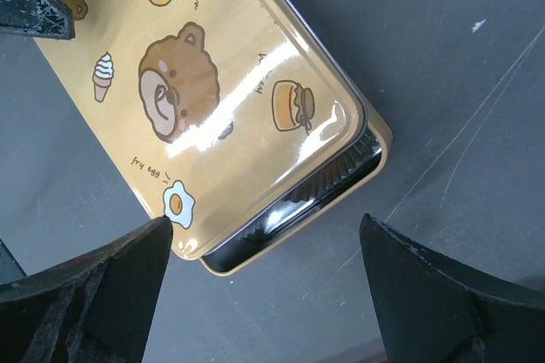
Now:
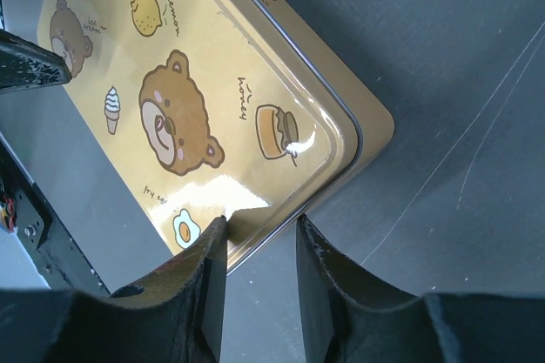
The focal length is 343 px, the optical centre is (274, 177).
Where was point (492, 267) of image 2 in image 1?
[466, 257]
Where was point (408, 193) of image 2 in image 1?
[399, 193]
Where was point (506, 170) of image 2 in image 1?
[482, 174]
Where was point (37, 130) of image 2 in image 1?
out of view
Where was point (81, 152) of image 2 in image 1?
[32, 143]
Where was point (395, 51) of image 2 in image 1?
[398, 69]
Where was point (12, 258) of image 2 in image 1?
out of view
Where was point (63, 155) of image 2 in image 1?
[4, 145]
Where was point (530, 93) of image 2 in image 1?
[504, 113]
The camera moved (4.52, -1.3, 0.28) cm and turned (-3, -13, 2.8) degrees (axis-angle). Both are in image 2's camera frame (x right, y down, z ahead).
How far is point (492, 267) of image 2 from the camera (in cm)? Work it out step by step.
Match in image 1: (466, 257)
Lens distortion: small
Without the rotation = (466, 257) rotated by (3, 13, -2.8) degrees = (586, 238)
Shift in x = 586 - 492 = 94 px
Pixels from centre = 586 - 274 = 312 px
Depth = (focal length * move right - pixels from centre * move ahead) / shift = (343 * 4.52 - 312 * 0.28) / 94 = (1550.36 - 87.36) / 94 = 1463 / 94 = 15.6 cm
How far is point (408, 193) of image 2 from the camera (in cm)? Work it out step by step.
Match in image 1: (399, 193)
Lens distortion: small
Without the rotation = (399, 193) rotated by (3, 13, -2.8) degrees = (497, 167)
Shift in x = 497 - 408 = 89 px
Pixels from centre = 497 - 274 = 223 px
Depth = (focal length * move right - pixels from centre * move ahead) / shift = (343 * 4.52 - 223 * 0.28) / 89 = (1550.36 - 62.44) / 89 = 1487.92 / 89 = 16.7 cm
